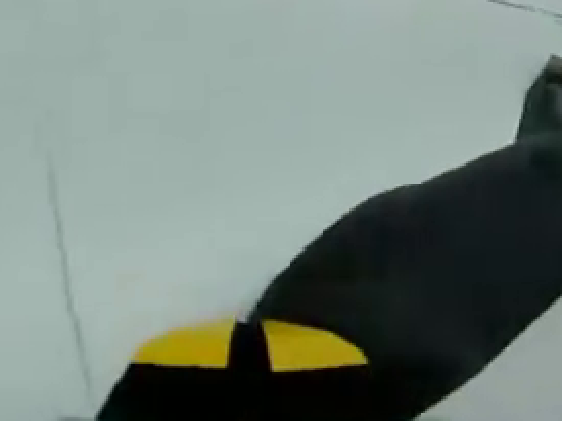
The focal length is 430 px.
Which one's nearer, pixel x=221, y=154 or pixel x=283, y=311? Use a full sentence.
Of pixel x=283, y=311 and pixel x=221, y=154, the one nearer the lens is pixel x=283, y=311.
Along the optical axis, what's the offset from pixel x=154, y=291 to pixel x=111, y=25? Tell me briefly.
Depth-wise, pixel x=111, y=25 exceeds pixel x=154, y=291 by 2.2 inches.
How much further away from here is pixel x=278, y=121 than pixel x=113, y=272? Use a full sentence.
From the viewpoint, pixel x=278, y=121 is farther than pixel x=113, y=272 by approximately 2.5 inches.
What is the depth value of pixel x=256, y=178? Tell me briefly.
The scene depth at pixel x=256, y=178 is 7.6 inches.
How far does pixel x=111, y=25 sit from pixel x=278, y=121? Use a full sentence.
Measured point to point, pixel x=278, y=121 and pixel x=111, y=25 are 4.3 inches apart.
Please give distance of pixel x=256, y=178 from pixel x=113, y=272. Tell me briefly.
The estimated distance from pixel x=113, y=272 to pixel x=256, y=178 is 3.0 inches.
